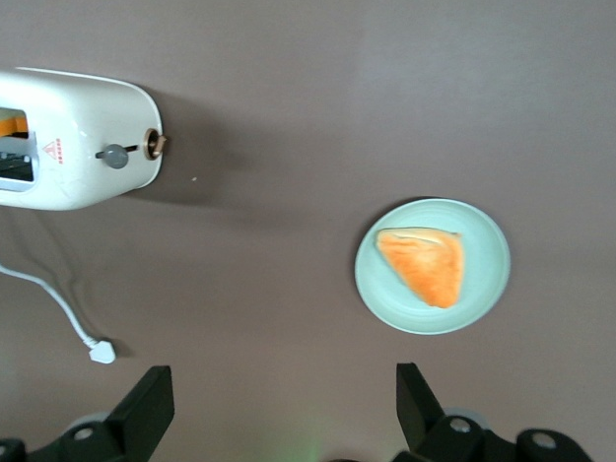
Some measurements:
> i need the depth for the surface at [324, 72]
Round it.
approx. 47 cm
> distance camera the surface at [170, 290]
Round it.
approx. 59 cm
> Please compare the green plate at pixel [485, 280] and the button at pixel [114, 157] and say which is nearer to the camera.
the button
> What is the distance between the camera and the orange pastry at pixel [426, 265]? Round it.
approx. 48 cm
> How far away does the toaster at pixel [76, 142] sit from the point where this was shot? Round it.
approx. 36 cm
> Find how much deeper the surface at [499, 358] is than the surface at [112, 135] in this image. Round it.
approx. 18 cm
> I'd like the distance from the camera to the surface at [210, 384]. Round it.
approx. 64 cm
> Can you tell how far the surface at [30, 17] is from the camera? Round it.
approx. 48 cm
